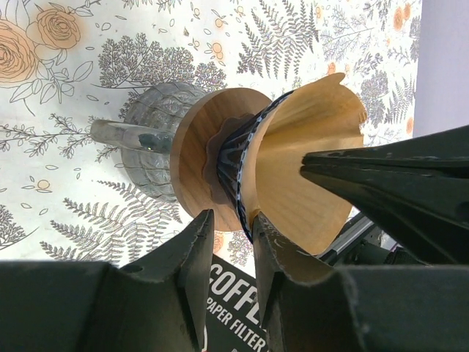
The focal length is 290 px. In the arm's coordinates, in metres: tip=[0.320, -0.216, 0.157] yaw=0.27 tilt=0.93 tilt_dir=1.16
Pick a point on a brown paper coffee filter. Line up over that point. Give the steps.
Brown paper coffee filter: pixel (319, 117)
Where the gripper would land: (190, 199)
Error right in the picture ≈ 0.055 m
Error up in the picture ≈ 0.052 m
Picture right, in the arm's axes = (cos(yaw), sin(yaw)) = (cos(0.27), sin(0.27)) = (0.964, 0.267)
Picture up, in the arm's axes = (-sin(yaw), cos(yaw)) = (-0.267, 0.964)
Move = error right × picture right + error up × picture up = 0.055 × (0.964, 0.267) + 0.052 × (-0.267, 0.964) = (0.039, 0.065) m
Goal = tip + move = (0.320, -0.216) + (0.039, 0.065) = (0.359, -0.151) m
Length of the move = √(0.039² + 0.065²) = 0.076 m
Lined up already (within 0.02 m)? 0.076 ≥ 0.02, so no
